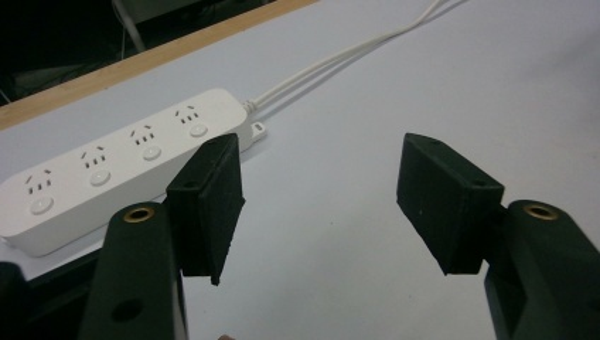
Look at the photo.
**Question:** depth check: point <78, 169> vs point <198, 67>, which is farther
**Answer:** Point <198, 67>.

**Question:** I want to know how far point <78, 169> is from point <399, 68>. Answer in cm.
**Answer:** Roughly 33.4 cm.

**Question:** Point <259, 136> is how far from the camera in cm?
**Answer:** Roughly 29.1 cm.

**Question:** Tell me if point <70, 115> is nearer to the camera than 20 cm.
**Answer:** Nope.

**Question:** From the camera's point of view, is point <287, 60> or point <378, 129> farther away?
**Answer:** Point <287, 60>.

